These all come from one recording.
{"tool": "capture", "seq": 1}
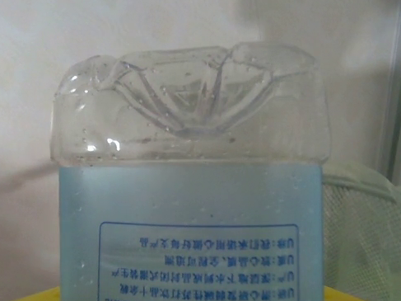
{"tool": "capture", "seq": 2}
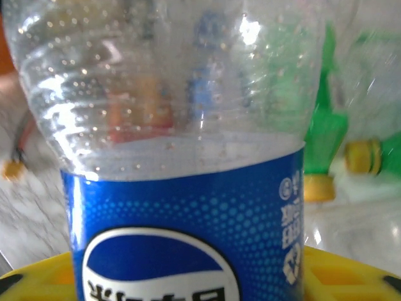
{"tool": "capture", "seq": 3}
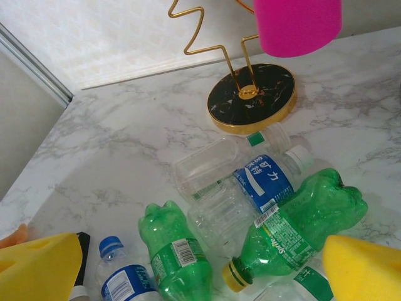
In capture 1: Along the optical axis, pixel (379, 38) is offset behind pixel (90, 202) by 10.7 inches.
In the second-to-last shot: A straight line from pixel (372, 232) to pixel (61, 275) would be 9.2 inches long.
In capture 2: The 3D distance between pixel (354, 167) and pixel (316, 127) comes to 2.2 inches.
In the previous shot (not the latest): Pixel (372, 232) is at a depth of 8.2 inches.
